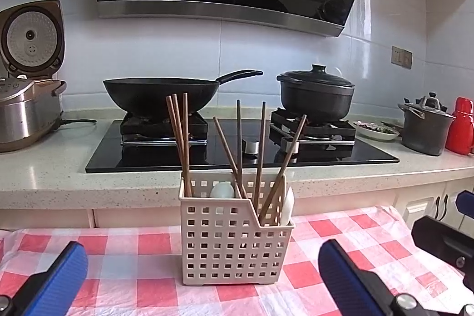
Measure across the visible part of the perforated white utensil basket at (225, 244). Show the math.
True span ≈ 14.2 cm
Edges: (181, 228), (293, 226)
Span in the image = √((293 - 181)² + (228 - 226)²) = 112 px
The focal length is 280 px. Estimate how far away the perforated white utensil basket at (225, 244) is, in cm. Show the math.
Depth = focal length · true span / span in the image = 280 · 14.2 / 112 = 35.5 cm
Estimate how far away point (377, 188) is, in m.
0.57
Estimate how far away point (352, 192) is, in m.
0.56
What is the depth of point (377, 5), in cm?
99.9
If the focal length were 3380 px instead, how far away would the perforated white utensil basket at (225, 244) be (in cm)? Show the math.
Depth = focal length · true span / span in the image = 3380 · 14.2 / 112 = 428.5 cm
